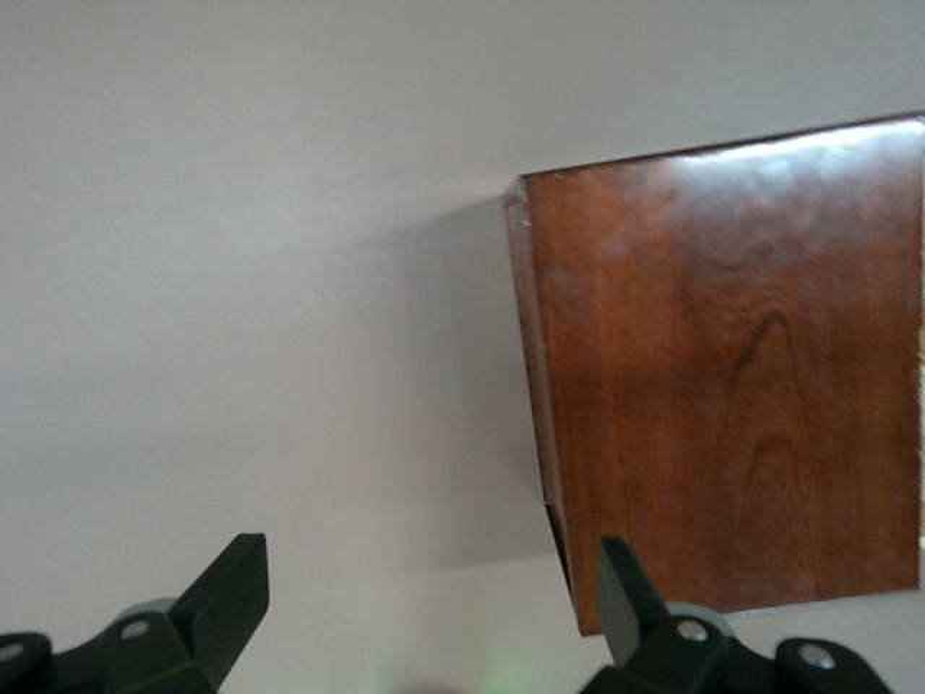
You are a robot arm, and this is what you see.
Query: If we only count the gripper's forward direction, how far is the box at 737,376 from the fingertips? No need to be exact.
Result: 9 inches
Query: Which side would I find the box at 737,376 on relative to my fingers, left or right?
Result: right
